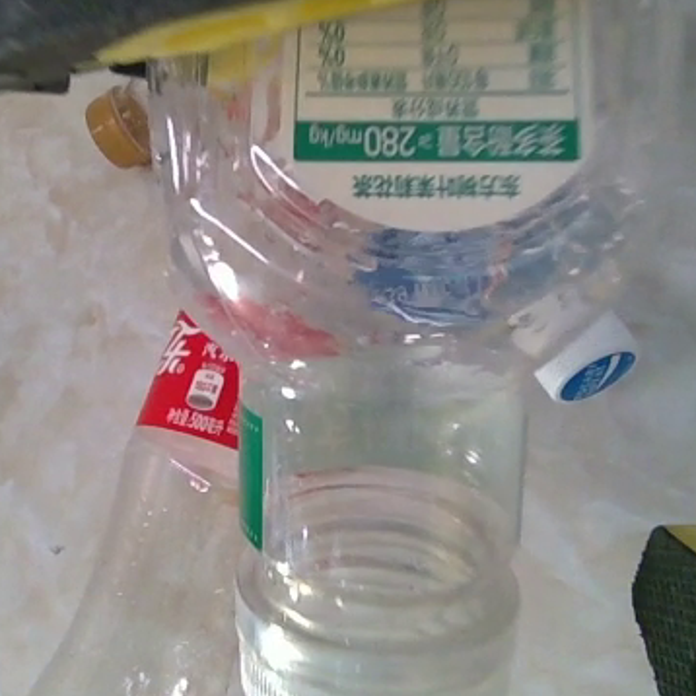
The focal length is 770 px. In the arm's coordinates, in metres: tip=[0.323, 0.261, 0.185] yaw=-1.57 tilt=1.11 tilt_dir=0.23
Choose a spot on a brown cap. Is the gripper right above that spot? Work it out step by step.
Brown cap: pixel (107, 127)
Where the gripper would land: (309, 588)
Offset right in the picture ≈ -0.141 m
Offset up in the picture ≈ 0.255 m
Picture right, in the arm's axes = (cos(yaw), sin(yaw)) = (cos(-1.57), sin(-1.57)) = (0.001, -1.000)
Picture up, in the arm's axes = (-sin(yaw), cos(yaw)) = (1.000, 0.001)
Move = offset right × picture right + offset up × picture up = -0.141 × (0.001, -1.000) + 0.255 × (1.000, 0.001) = (0.255, 0.141) m
Goal = tip + move = (0.323, 0.261) + (0.255, 0.141) = (0.578, 0.402) m
Length of the move = √(0.255² + 0.141²) = 0.291 m
Lined up (within 0.02 m)? 0.291 ≥ 0.02, so no
